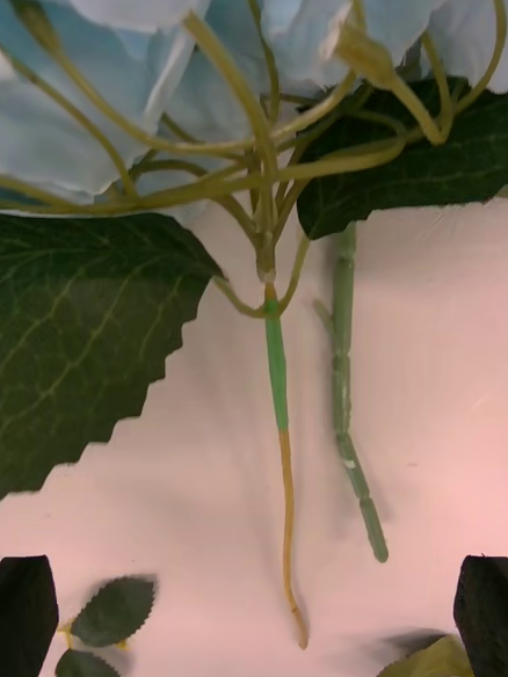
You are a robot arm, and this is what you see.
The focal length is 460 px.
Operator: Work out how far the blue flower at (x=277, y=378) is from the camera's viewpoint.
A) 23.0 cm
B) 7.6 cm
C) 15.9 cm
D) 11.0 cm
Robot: C)
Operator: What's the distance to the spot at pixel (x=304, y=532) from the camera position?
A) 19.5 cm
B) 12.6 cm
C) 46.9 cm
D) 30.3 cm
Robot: A)
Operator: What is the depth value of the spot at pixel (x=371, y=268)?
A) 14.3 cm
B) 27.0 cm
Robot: A)
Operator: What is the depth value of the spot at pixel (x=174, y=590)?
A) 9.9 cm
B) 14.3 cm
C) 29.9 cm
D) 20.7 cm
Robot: D)
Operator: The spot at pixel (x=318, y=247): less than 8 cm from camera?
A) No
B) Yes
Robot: A)
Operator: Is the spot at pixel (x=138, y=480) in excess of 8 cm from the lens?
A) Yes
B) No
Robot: A)
